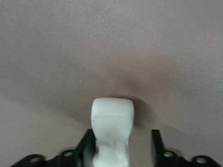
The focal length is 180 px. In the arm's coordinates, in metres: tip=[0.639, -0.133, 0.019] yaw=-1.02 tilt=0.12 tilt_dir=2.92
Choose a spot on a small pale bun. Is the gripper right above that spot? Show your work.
Small pale bun: at (111, 123)
Going straight down, the gripper lands at: (122, 145)
Offset right in the picture ≈ -0.006 m
Offset up in the picture ≈ 0.028 m
Picture right, in the arm's axes = (cos(yaw), sin(yaw)) = (cos(-1.02), sin(-1.02)) = (0.523, -0.852)
Picture up, in the arm's axes = (-sin(yaw), cos(yaw)) = (0.852, 0.523)
Move = offset right × picture right + offset up × picture up = -0.006 × (0.523, -0.852) + 0.028 × (0.852, 0.523) = (0.021, 0.020) m
Target = tip + move = (0.639, -0.133) + (0.021, 0.020) = (0.660, -0.113) m
Distance to move = √(0.021² + 0.020²) = 0.029 m
Lined up (within 0.02 m)? 0.029 ≥ 0.02, so no
